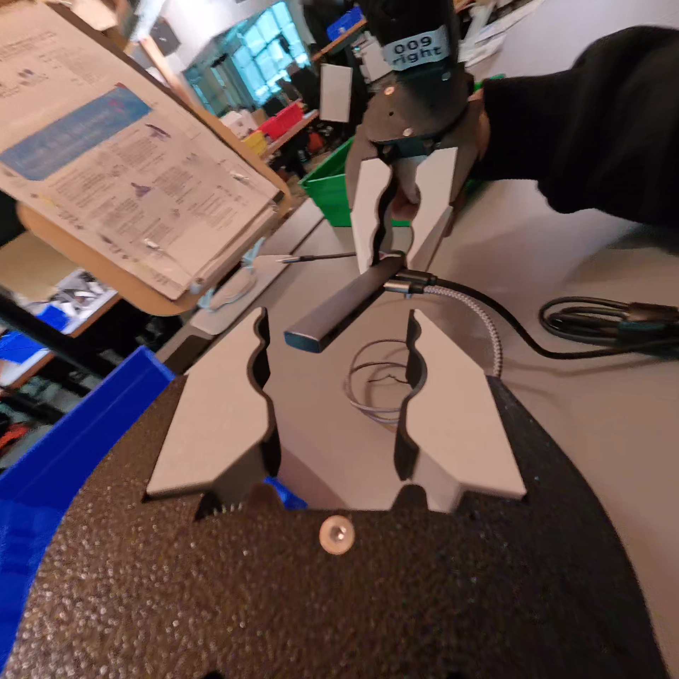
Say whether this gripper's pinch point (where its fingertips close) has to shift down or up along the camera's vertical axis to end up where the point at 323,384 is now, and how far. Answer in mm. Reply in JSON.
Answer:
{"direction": "down", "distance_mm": 64}

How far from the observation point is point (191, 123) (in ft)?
1.583

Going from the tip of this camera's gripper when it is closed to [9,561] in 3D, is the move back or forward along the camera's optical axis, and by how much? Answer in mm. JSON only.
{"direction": "forward", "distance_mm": 101}

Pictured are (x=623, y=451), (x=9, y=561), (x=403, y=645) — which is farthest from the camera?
(x=9, y=561)

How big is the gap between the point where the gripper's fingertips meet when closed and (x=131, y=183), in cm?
46.1

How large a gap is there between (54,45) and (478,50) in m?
1.299

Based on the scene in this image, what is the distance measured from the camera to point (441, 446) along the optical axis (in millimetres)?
69

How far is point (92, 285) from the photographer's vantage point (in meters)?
1.514

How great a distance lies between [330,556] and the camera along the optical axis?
4.8 cm

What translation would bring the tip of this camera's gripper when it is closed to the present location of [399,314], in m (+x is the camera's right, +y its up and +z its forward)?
(0.070, 0.014, 0.178)

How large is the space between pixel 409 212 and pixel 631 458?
229 millimetres

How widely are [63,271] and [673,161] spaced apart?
6.145 feet

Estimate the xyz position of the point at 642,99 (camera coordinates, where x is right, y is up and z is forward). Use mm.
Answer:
(200, 159, 188)

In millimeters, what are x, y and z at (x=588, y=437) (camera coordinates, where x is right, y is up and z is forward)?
(155, -61, 177)

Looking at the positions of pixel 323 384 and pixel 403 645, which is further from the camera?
pixel 323 384

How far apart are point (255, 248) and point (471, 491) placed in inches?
23.71

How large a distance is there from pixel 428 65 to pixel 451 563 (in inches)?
10.95

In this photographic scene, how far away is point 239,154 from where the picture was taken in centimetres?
51.3

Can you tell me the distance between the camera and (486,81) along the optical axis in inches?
8.79

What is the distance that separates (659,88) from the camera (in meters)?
0.182

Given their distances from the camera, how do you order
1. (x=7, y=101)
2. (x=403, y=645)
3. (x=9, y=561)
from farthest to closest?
1. (x=7, y=101)
2. (x=9, y=561)
3. (x=403, y=645)

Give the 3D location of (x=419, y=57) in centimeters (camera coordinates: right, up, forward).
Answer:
(5.4, 19.1, 19.3)

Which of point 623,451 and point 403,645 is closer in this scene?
point 403,645

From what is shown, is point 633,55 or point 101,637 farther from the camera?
point 633,55

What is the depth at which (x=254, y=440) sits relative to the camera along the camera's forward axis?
0.070 meters

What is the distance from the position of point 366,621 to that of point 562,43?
1.117 meters

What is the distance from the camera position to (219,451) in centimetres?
6.8
